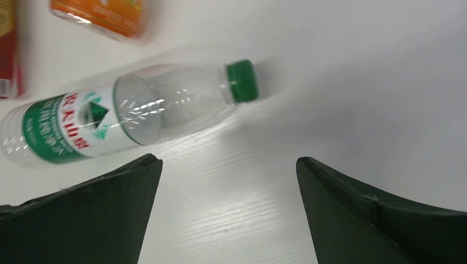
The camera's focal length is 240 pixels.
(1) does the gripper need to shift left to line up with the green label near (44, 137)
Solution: yes
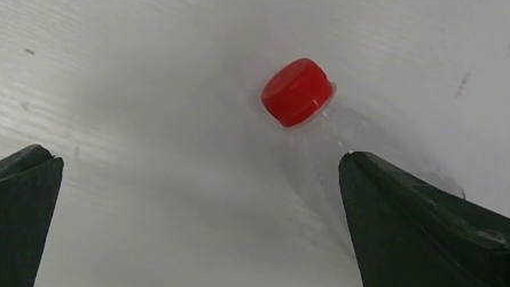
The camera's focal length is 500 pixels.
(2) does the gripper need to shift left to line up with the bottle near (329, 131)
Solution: no
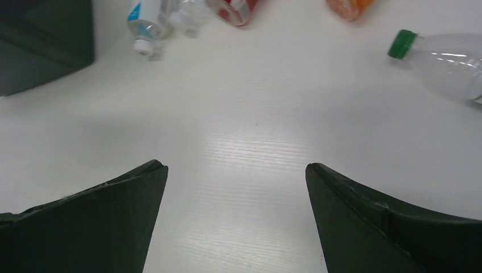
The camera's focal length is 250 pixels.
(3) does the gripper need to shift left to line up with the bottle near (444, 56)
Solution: no
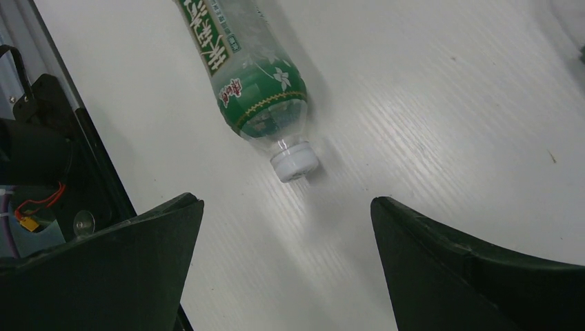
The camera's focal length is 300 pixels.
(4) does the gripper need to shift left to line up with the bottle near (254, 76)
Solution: yes
